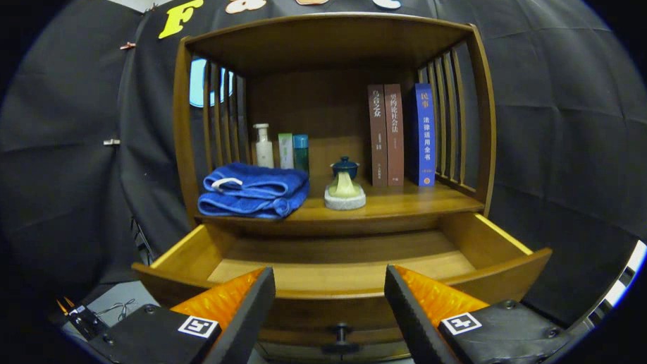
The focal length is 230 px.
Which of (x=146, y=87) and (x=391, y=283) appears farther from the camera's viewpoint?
(x=146, y=87)

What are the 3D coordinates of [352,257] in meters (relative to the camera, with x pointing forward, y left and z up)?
(0.417, -0.054, -0.166)

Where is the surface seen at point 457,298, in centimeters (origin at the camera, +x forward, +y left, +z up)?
(8.3, -6.3, -6.5)

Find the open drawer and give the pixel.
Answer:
(340, 281)

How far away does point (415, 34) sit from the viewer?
332mm

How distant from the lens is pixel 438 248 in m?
0.410

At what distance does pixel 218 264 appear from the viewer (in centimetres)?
39.4

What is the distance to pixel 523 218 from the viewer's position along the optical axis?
0.640 metres

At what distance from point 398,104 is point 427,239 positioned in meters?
0.351

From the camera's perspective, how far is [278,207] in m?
0.350

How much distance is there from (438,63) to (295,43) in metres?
0.356

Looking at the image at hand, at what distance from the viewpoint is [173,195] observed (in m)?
1.072

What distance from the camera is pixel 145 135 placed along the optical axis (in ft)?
3.115

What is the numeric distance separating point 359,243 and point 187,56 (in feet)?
1.830

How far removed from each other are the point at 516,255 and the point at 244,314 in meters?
0.320

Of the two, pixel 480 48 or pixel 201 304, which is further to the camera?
pixel 480 48

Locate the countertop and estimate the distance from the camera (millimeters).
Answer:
[409,201], 405 millimeters

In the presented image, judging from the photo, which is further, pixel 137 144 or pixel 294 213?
pixel 137 144

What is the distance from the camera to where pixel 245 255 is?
433 millimetres
